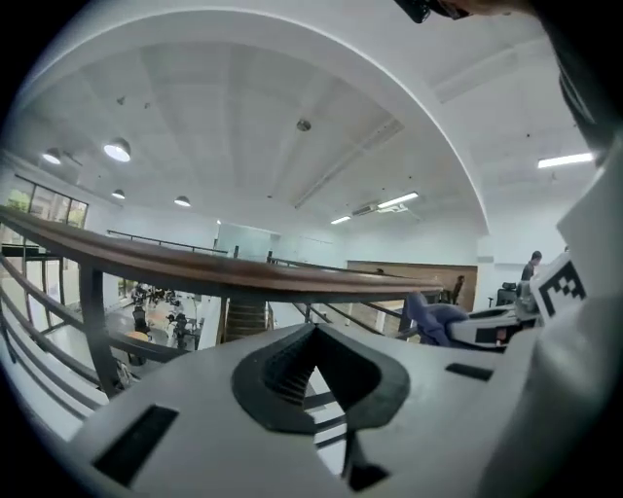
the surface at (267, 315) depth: 15.7 feet
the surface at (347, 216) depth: 17.8 feet
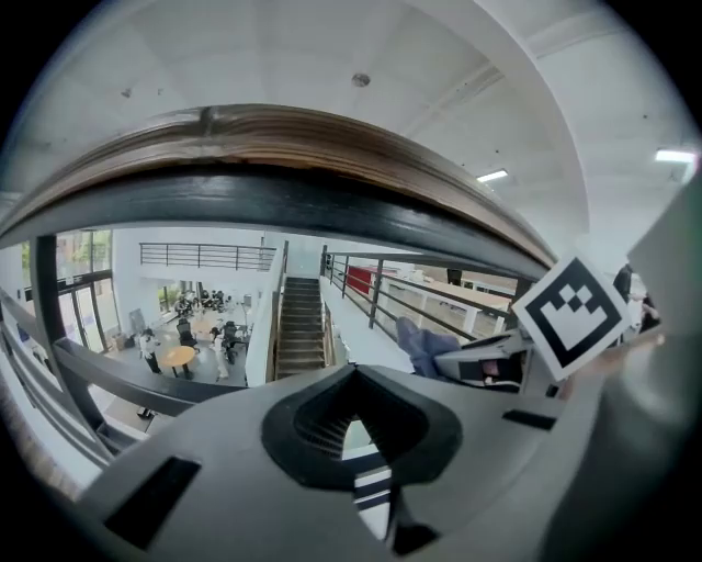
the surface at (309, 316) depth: 16.4 feet
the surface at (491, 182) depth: 9.0 feet
